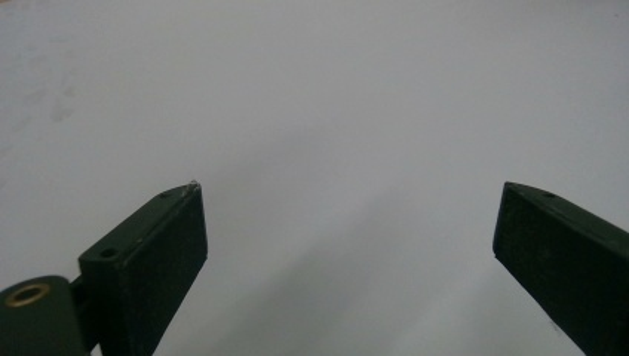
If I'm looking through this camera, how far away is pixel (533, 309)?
About 13.3 cm.
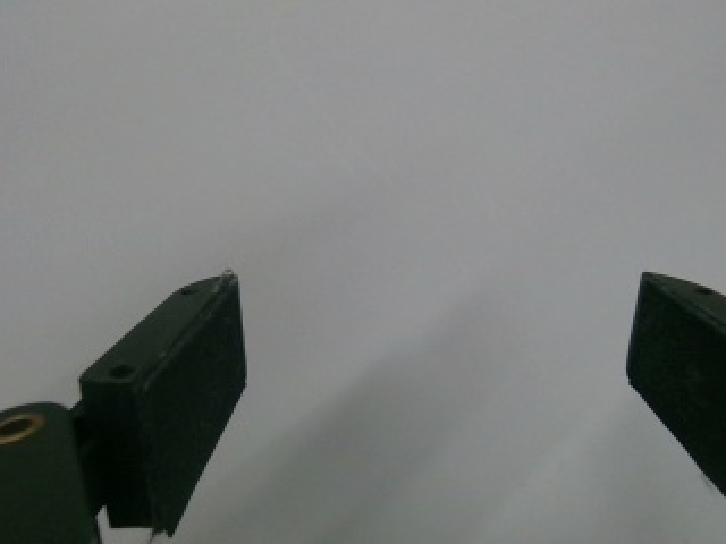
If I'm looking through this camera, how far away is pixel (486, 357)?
About 14.8 cm.
